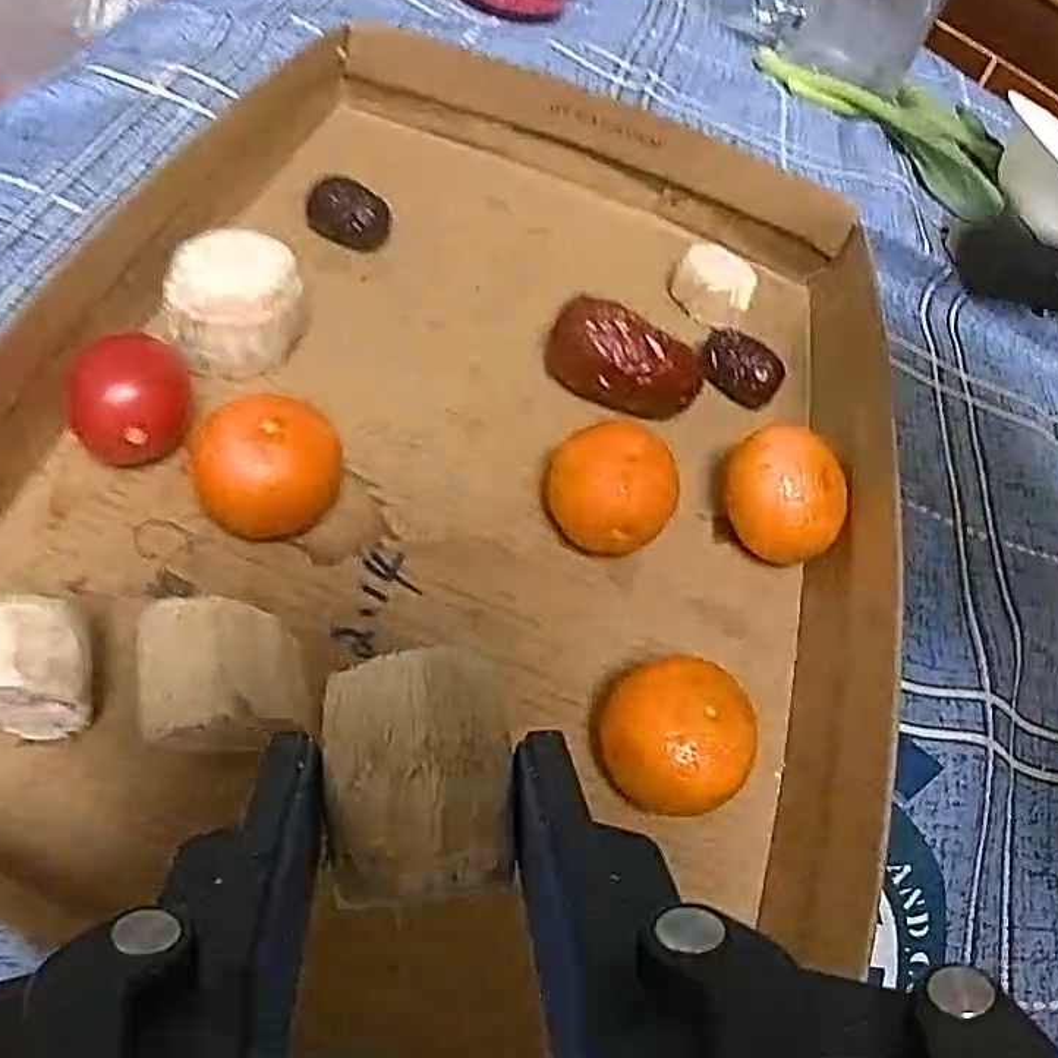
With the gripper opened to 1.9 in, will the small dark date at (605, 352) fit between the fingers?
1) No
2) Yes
2
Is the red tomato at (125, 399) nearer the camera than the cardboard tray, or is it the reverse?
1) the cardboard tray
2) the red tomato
2
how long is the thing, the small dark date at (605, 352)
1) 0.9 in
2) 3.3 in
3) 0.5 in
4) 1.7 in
4
